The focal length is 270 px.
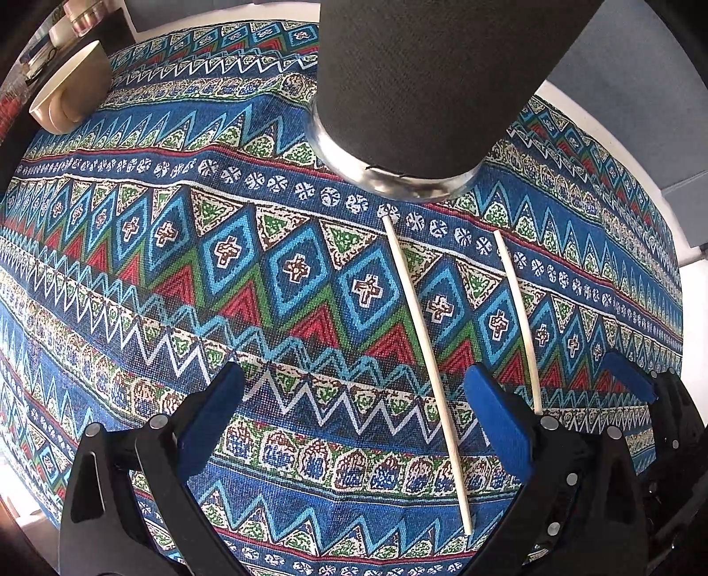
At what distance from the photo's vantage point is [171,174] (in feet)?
0.424

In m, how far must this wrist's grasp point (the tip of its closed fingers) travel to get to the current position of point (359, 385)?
0.016

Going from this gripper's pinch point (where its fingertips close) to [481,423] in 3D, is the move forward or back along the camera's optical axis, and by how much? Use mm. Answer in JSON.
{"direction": "back", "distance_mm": 41}

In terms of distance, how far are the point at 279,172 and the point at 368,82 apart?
0.233ft

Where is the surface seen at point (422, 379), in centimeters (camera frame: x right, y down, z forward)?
(3.3, 4.3, 12.3)

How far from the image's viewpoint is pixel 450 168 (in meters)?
0.124

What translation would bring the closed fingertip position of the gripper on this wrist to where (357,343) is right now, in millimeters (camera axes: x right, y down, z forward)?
(2, -10, -8)

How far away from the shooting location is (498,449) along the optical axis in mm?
73

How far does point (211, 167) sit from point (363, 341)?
123 mm

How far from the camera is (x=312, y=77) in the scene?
0.497 feet

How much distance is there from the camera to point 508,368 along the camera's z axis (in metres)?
0.129

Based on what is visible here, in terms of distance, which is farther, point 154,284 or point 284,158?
point 284,158

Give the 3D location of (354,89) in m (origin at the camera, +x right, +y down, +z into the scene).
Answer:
(0.001, -0.082, 0.090)

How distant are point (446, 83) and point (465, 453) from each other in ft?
0.551

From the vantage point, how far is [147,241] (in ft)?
0.380

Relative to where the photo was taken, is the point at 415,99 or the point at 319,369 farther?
the point at 319,369

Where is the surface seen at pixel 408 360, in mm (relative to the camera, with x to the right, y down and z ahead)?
(26, 34, 124)

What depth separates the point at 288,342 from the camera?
11.9cm

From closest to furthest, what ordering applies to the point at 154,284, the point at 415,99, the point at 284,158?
the point at 415,99 < the point at 154,284 < the point at 284,158

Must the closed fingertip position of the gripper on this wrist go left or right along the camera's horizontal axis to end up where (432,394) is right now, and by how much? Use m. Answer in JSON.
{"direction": "right", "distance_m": 0.039}

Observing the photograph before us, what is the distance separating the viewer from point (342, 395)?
0.384ft

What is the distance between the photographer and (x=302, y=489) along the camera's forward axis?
10.6 centimetres

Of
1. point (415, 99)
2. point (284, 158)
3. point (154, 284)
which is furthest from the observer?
point (284, 158)

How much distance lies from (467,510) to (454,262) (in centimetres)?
14.5

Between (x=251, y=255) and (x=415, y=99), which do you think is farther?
(x=251, y=255)

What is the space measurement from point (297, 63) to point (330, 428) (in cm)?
23.8

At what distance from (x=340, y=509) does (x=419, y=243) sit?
0.144m
